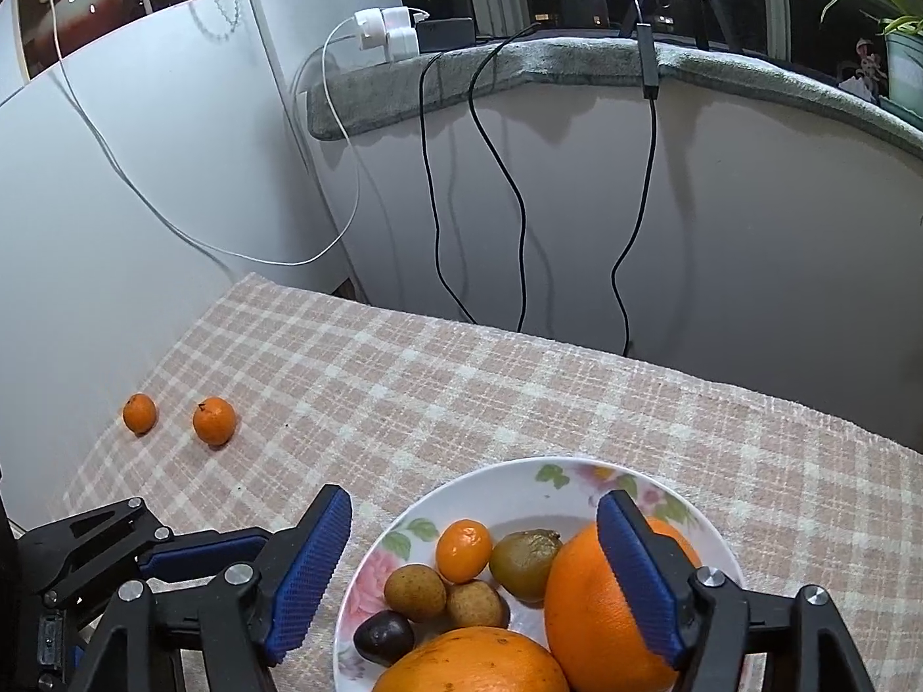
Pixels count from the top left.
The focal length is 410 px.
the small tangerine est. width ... 23 mm
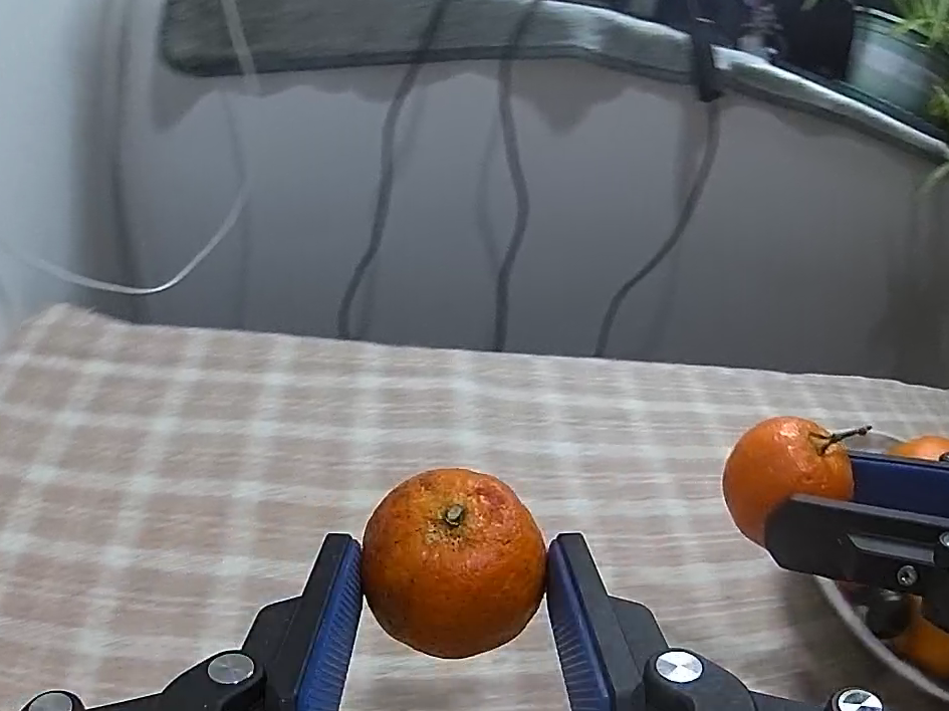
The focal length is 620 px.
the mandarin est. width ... 35 mm
